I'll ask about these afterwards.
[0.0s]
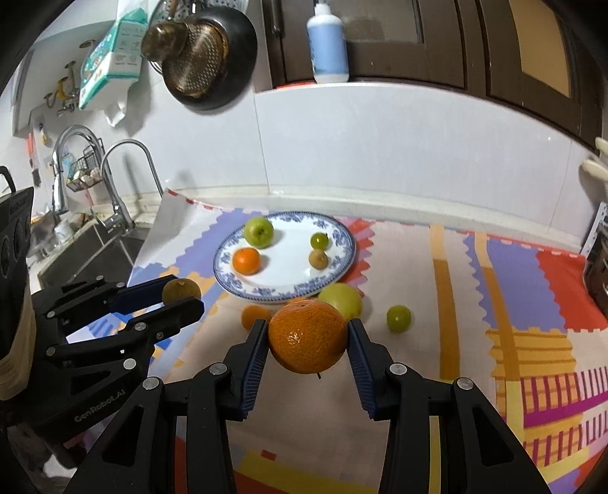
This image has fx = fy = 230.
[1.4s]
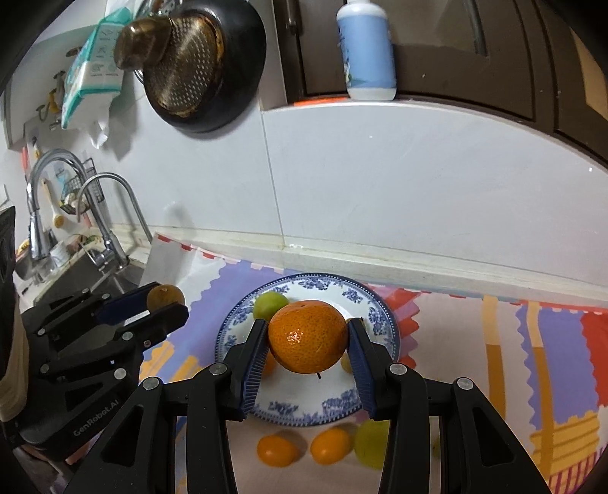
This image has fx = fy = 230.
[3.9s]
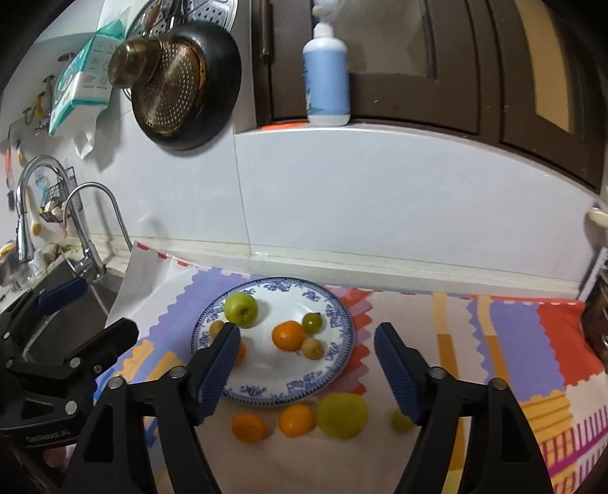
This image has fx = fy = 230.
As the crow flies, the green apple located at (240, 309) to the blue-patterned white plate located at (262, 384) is 105mm.
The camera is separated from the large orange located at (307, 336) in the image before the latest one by 98mm.
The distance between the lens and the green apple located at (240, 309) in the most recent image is 297mm.
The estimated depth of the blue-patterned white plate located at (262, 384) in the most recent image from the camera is 236mm.
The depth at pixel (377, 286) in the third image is 355mm.
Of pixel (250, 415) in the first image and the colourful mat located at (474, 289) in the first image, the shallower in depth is pixel (250, 415) in the first image.
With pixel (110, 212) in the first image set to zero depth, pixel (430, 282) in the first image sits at -310mm.
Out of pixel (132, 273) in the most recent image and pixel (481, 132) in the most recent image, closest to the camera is pixel (481, 132) in the most recent image.
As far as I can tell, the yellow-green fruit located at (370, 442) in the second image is 137mm from the camera.
